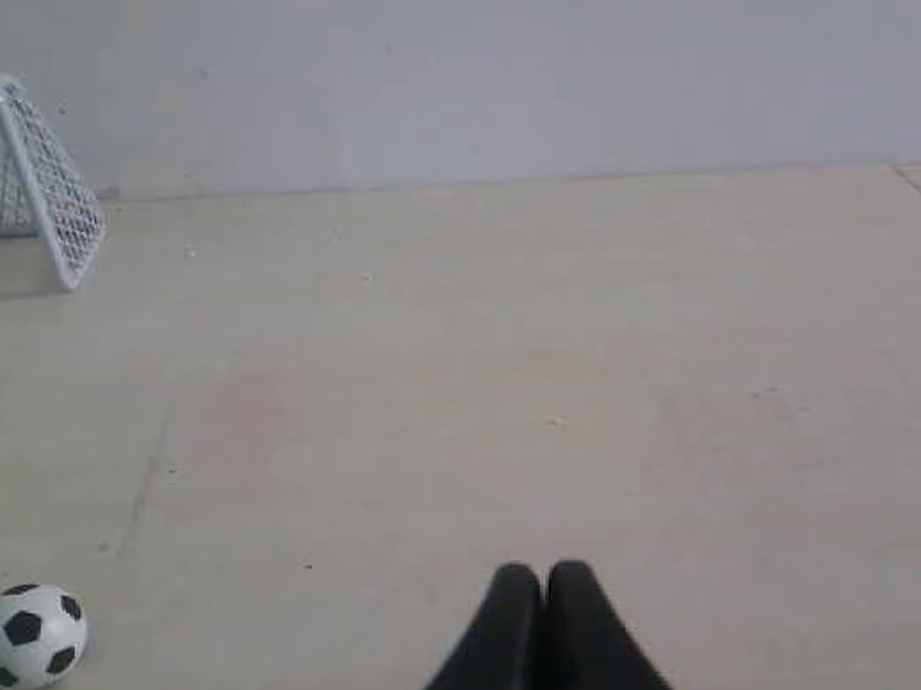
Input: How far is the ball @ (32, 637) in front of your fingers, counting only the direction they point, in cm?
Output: approx. 15 cm
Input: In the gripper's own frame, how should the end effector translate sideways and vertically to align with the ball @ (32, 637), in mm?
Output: left by 172 mm, down by 110 mm
